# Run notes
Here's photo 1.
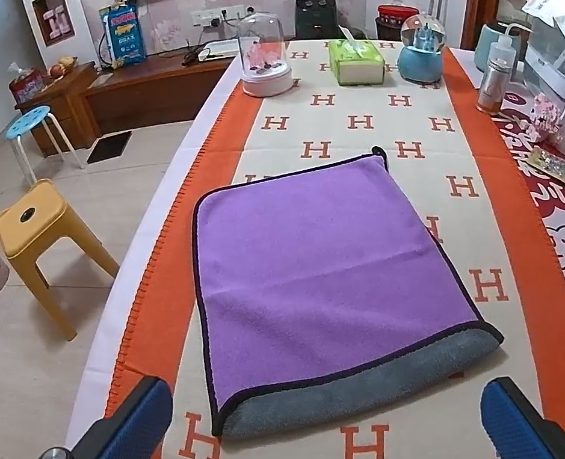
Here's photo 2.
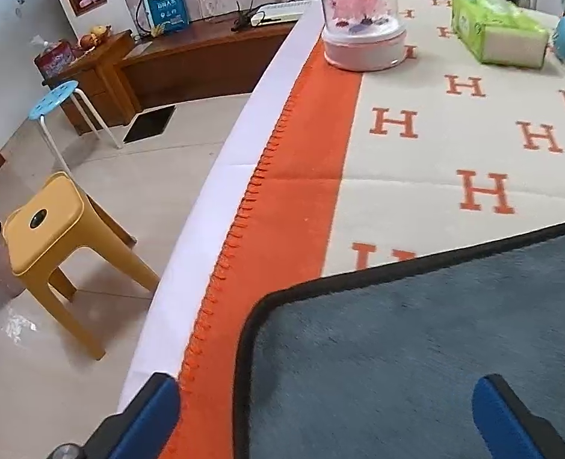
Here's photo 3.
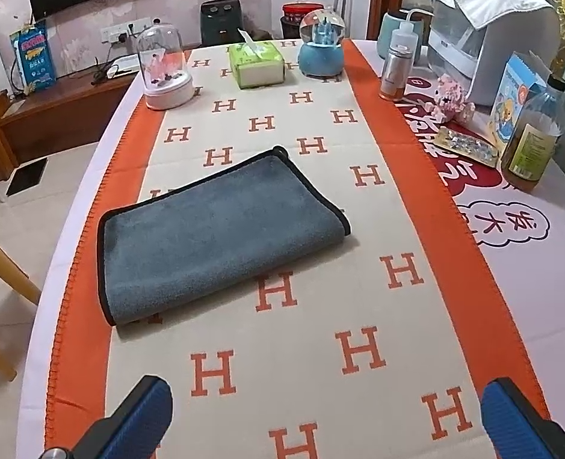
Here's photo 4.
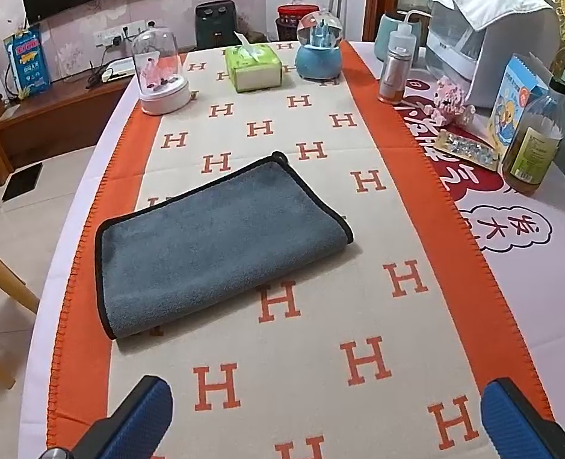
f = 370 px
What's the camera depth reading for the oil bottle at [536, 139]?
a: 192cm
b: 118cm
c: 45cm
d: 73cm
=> c
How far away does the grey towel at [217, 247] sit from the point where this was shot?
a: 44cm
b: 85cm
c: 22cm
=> a
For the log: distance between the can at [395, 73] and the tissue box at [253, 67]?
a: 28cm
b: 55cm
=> a
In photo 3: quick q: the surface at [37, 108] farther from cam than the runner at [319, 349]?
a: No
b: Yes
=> b
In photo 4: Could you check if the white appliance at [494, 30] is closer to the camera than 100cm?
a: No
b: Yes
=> b
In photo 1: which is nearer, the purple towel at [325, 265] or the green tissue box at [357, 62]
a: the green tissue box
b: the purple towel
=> b
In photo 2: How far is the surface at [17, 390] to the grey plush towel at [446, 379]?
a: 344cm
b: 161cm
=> b
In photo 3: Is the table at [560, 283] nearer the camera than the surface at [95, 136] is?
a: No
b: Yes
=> b
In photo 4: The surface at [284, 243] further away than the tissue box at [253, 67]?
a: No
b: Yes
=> a
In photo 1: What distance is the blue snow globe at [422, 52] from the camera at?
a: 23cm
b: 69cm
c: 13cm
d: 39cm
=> b
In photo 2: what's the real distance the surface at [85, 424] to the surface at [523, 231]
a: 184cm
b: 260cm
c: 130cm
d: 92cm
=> c
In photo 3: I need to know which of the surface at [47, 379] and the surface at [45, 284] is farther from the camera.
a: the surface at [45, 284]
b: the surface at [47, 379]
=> a
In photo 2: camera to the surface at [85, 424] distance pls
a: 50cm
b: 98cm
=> b
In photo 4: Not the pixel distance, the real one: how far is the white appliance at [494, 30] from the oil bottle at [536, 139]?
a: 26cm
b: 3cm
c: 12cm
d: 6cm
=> a
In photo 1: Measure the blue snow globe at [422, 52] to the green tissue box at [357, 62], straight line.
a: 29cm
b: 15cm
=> b
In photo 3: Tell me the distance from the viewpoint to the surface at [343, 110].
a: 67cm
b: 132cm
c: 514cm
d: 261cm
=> a
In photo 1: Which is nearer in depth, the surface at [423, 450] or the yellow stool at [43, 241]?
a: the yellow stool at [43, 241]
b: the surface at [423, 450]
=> b
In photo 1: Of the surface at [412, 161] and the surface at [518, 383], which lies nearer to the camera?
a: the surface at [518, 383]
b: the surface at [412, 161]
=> a
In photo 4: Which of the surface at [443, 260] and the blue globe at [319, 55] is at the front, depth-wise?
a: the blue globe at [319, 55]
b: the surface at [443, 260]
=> b
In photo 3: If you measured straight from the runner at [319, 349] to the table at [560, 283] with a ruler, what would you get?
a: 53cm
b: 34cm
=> b
